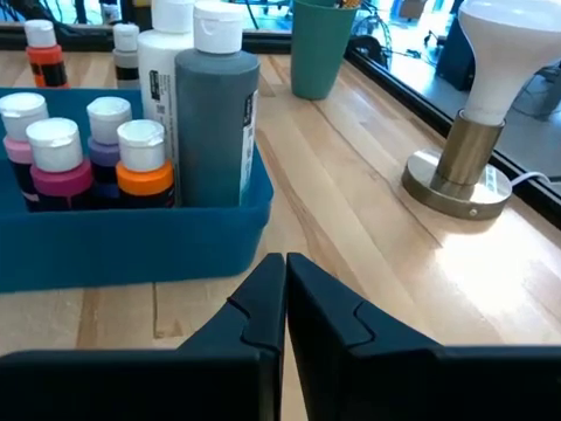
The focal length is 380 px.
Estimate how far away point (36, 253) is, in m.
0.220
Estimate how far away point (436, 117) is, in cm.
50.3
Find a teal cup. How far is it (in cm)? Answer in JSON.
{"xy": [321, 21], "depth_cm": 47.4}
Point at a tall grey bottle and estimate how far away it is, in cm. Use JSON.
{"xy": [215, 68], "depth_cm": 20.4}
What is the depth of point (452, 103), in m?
3.154
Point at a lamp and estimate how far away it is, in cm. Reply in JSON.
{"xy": [524, 33], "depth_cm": 25.6}
